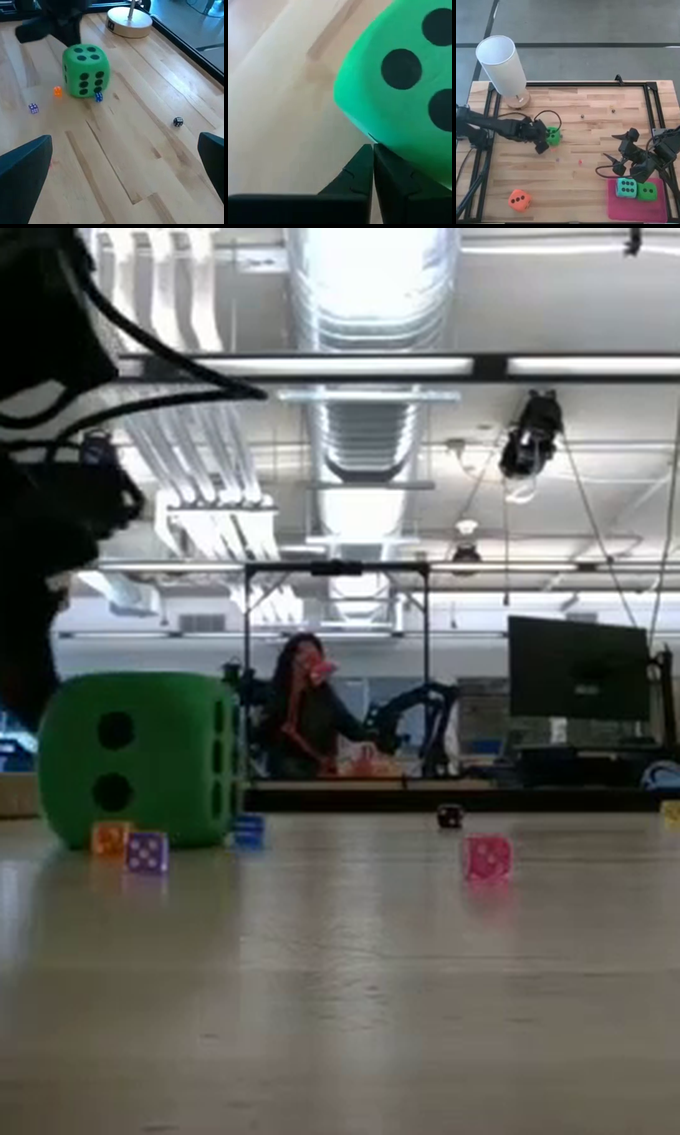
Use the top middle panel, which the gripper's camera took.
- State the lateral offset of the green die at [441, 88] with respect to the gripper tips.
- Maybe 25 mm to the right.
